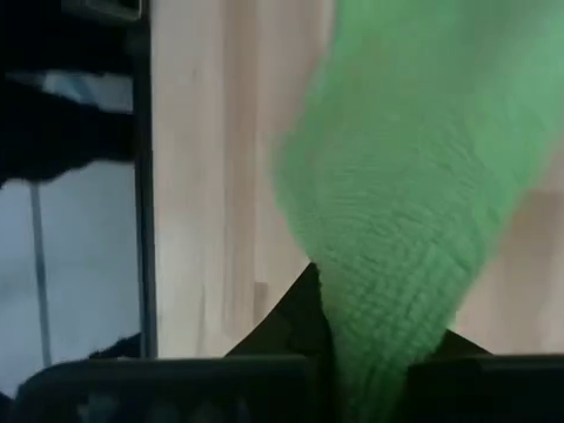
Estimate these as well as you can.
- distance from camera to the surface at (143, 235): 32.6 cm
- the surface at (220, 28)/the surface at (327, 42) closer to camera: The surface at (327, 42)
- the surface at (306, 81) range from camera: 23.6 cm
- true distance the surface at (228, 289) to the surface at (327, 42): 18.4 cm
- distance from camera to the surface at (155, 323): 33.4 cm
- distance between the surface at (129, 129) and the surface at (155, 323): 16.4 cm
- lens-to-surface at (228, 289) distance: 29.0 cm
